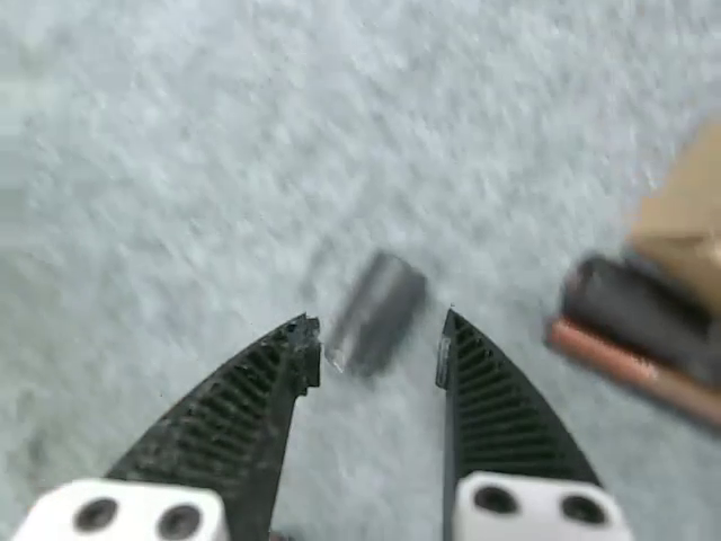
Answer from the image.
Any idea how wide the dark sleeve is?
Options: 21 millimeters | 11 millimeters
21 millimeters
Find the distance between the dark sleeve and the camera.
Options: 317 millimeters | 145 millimeters
145 millimeters
Longest side of the dark sleeve — how long?
Options: 18 millimeters | 9 millimeters | 38 millimeters
38 millimeters
